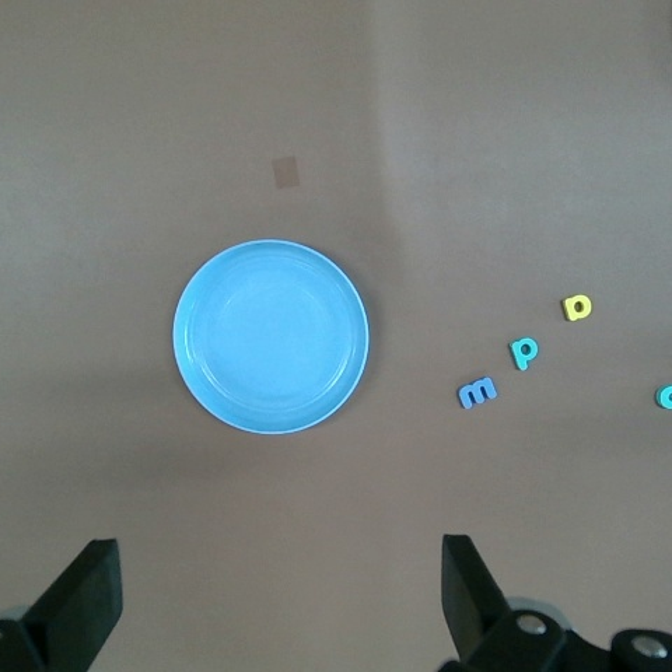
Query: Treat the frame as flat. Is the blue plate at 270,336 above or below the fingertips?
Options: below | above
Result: above
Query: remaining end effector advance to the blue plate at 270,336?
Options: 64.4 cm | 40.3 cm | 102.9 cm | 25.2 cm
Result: 40.3 cm
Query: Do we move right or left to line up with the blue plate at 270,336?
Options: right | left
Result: left
